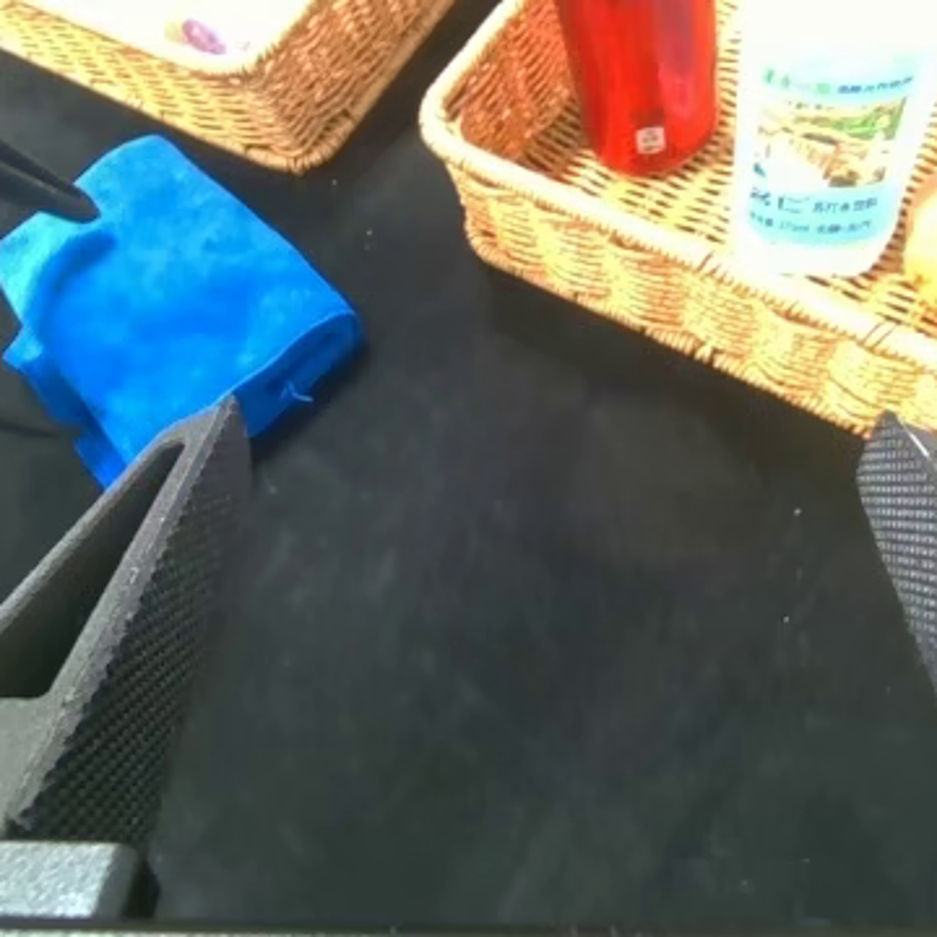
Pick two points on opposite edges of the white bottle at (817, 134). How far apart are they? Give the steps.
Physical size ≈ 5.5 cm
Edge pixels: (738, 130), (920, 141)
Size in the image = √((920 - 738)² + (141 - 130)²) = 182 px
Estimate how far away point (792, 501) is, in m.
0.299
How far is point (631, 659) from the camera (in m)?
0.291
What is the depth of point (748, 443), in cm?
31.1
